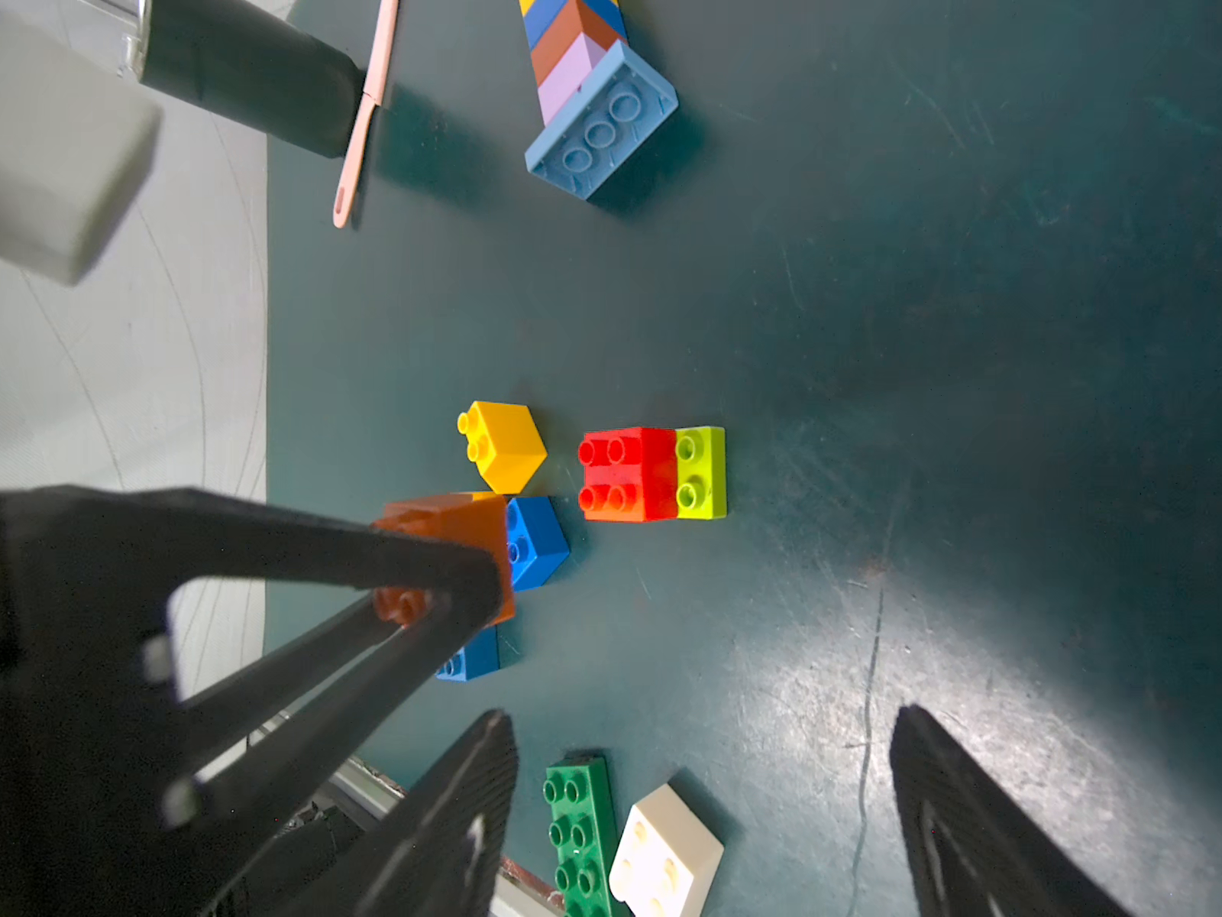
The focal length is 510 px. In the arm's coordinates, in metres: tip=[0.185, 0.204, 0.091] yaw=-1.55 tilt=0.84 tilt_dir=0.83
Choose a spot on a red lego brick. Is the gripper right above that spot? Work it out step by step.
Red lego brick: pixel (630, 466)
Spot straight below the gripper: (858, 645)
Gap right in the image ≈ -0.077 m
Gap up in the image ≈ 0.053 m
Image right, in the arm's axes = (cos(yaw), sin(yaw)) = (cos(-1.55), sin(-1.55)) = (0.021, -1.000)
Image up, in the arm's axes = (-sin(yaw), cos(yaw)) = (1.000, 0.021)
Move = gap right × image right + gap up × image up = -0.077 × (0.021, -1.000) + 0.053 × (1.000, 0.021) = (0.051, 0.078) m
Target = tip + move = (0.185, 0.204) + (0.051, 0.078) = (0.236, 0.282) m
Distance to move = √(0.051² + 0.078²) = 0.093 m
Lined up (within 0.02 m)? 0.093 ≥ 0.02, so no
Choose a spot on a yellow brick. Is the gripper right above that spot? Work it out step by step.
Yellow brick: pixel (503, 447)
Spot straight below the gripper: (858, 645)
Gap right in the image ≈ -0.165 m
Gap up in the image ≈ 0.063 m
Image right, in the arm's axes = (cos(yaw), sin(yaw)) = (cos(-1.55), sin(-1.55)) = (0.021, -1.000)
Image up, in the arm's axes = (-sin(yaw), cos(yaw)) = (1.000, 0.021)
Move = gap right × image right + gap up × image up = -0.165 × (0.021, -1.000) + 0.063 × (1.000, 0.021) = (0.060, 0.166) m
Target = tip + move = (0.185, 0.204) + (0.060, 0.166) = (0.245, 0.370) m
Distance to move = √(0.060² + 0.166²) = 0.177 m
Lined up (within 0.02 m)? 0.177 ≥ 0.02, so no
